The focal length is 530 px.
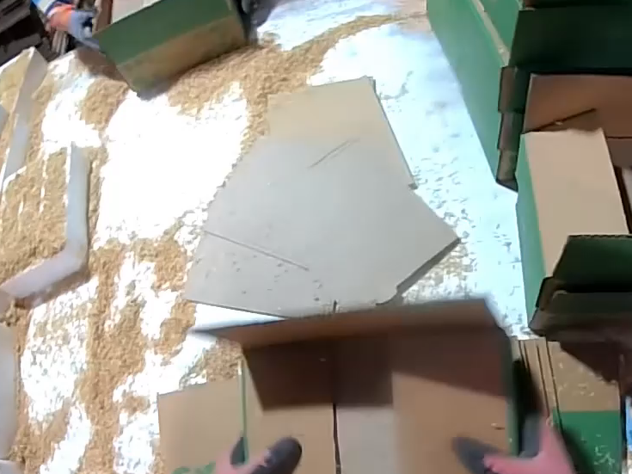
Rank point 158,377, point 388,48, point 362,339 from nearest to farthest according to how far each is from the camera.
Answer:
point 362,339, point 158,377, point 388,48

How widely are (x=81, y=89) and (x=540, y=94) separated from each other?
3.115 ft

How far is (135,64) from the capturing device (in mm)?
945

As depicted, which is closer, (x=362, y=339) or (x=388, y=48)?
(x=362, y=339)

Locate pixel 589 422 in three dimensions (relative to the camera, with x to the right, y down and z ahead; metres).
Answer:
(0.326, 0.216, 0.542)

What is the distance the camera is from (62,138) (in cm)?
103.9

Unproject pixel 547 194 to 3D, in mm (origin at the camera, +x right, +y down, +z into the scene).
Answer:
(234, -51, 505)

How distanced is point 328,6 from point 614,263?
773 mm

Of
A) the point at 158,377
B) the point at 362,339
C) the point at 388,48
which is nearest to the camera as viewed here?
the point at 362,339

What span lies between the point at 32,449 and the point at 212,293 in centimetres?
41.2

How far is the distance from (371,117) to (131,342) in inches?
20.12

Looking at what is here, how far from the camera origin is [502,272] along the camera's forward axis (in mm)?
685

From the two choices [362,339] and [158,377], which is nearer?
[362,339]

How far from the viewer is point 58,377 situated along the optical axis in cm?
78.1

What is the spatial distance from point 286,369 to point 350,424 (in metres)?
0.077

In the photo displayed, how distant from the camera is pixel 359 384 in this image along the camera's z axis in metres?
0.429

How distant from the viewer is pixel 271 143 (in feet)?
2.785

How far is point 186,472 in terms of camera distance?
596mm

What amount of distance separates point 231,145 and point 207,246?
0.636 ft

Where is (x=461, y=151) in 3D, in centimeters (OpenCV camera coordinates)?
(21.7, -13.6, 78.6)

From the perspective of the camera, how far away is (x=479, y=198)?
0.744 metres

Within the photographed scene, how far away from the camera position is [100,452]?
2.336 ft
